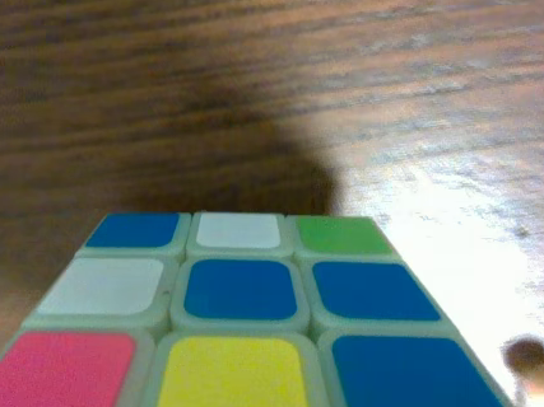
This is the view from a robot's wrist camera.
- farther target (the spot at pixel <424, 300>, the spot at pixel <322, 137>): spot at pixel <322, 137>
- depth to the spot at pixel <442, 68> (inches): 3.3
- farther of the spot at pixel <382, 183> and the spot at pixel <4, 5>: spot at pixel <382, 183>
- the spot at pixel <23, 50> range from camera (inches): 2.9
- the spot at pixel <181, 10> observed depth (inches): 2.9
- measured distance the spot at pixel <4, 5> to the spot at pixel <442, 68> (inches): 3.4
